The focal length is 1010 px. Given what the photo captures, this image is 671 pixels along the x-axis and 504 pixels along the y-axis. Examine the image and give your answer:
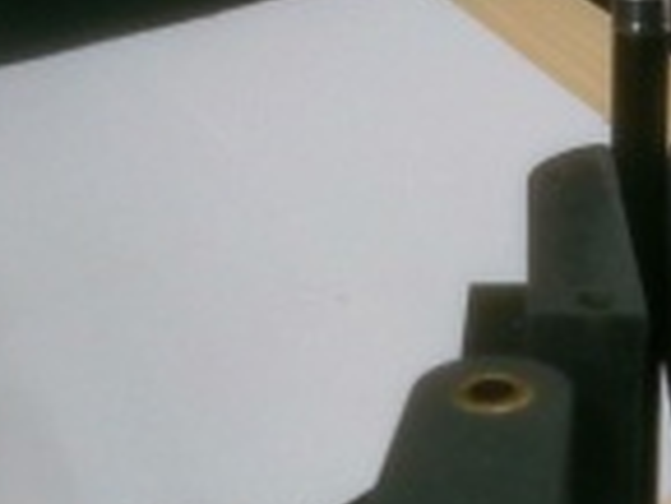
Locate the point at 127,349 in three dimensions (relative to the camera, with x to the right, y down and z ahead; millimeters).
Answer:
(-71, 34, 384)

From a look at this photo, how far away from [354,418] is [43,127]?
230mm

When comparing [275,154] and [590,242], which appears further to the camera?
[275,154]

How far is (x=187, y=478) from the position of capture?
339 mm

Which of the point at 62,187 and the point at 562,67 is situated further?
the point at 562,67

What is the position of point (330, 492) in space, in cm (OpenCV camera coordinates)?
(0.0, 7.5, 32.9)

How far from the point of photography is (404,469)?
63mm

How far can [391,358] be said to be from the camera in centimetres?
36.8

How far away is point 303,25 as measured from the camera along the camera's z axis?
0.556 meters

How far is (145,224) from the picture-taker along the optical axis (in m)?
0.437

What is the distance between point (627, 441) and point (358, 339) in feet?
0.995

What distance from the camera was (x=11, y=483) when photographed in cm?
34.4

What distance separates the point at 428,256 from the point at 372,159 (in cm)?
7.1

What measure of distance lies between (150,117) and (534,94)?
0.603 ft

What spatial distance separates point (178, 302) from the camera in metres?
0.399

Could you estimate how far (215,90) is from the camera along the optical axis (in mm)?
512

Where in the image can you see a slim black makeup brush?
[636, 25]

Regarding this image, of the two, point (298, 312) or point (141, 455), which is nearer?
point (141, 455)
